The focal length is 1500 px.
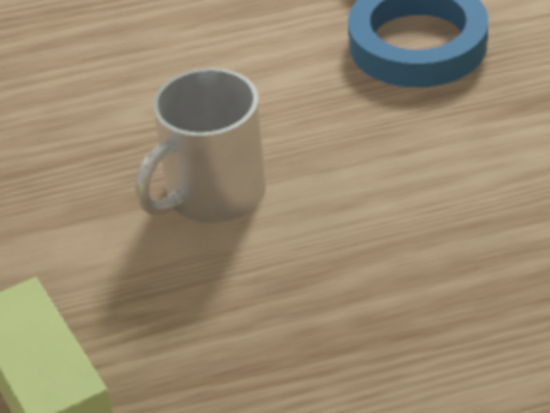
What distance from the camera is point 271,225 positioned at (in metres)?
1.052

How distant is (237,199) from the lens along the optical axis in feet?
3.437

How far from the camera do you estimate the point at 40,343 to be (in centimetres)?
92.6

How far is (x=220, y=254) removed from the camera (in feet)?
3.394

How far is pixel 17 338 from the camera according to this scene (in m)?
0.930

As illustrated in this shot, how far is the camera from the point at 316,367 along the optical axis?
0.956 metres

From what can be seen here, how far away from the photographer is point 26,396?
896 millimetres
